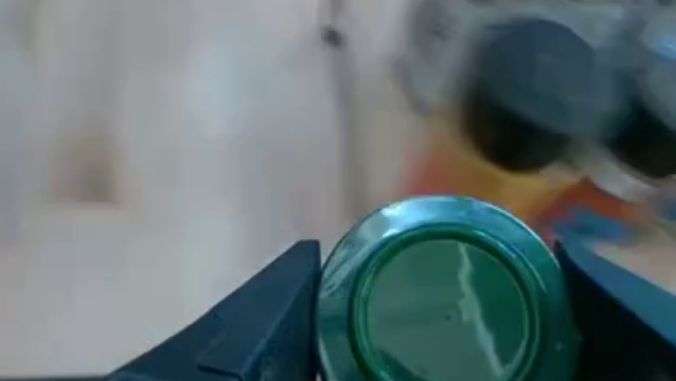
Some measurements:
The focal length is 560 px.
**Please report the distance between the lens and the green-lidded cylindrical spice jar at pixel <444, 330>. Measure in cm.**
8.7 cm

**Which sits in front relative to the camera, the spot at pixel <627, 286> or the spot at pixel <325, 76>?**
the spot at pixel <627, 286>

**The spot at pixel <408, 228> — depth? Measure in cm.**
9.1 cm

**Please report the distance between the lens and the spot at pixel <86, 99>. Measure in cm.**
30.0 cm

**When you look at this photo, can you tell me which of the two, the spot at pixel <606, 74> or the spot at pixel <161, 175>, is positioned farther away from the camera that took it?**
the spot at pixel <161, 175>

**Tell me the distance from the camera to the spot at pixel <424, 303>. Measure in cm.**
8.8 cm

